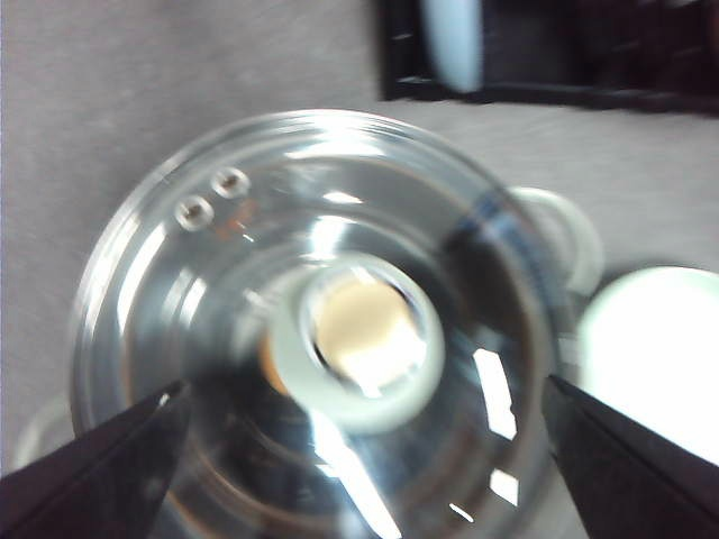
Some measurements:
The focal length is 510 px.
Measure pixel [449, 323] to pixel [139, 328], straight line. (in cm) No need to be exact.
19cm

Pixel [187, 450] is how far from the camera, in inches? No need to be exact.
11in

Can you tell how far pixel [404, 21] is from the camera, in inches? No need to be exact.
15in

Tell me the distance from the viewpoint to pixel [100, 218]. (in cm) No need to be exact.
38cm

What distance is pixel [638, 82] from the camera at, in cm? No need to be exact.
47cm

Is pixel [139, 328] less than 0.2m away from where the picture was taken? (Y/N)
N

